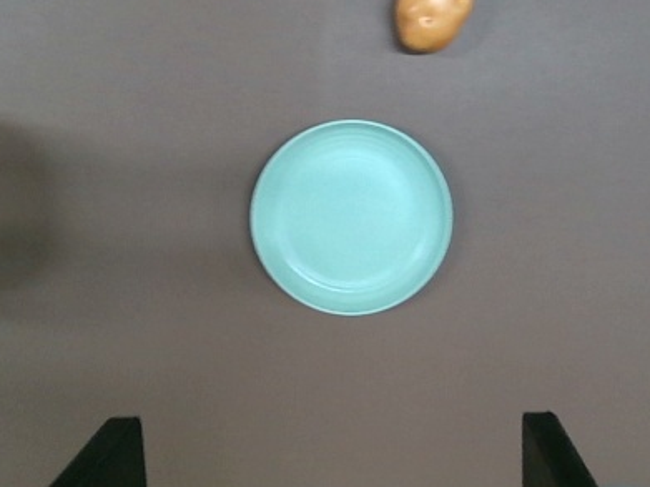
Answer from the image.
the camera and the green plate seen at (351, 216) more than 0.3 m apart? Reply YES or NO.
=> YES
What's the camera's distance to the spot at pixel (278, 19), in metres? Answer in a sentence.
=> The camera is separated from the spot at pixel (278, 19) by 0.619 m.
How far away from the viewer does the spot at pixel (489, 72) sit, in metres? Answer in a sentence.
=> The spot at pixel (489, 72) is at a depth of 0.622 m.
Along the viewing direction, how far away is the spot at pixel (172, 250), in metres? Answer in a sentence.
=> Along the camera's viewing axis, the spot at pixel (172, 250) is 0.680 m out.
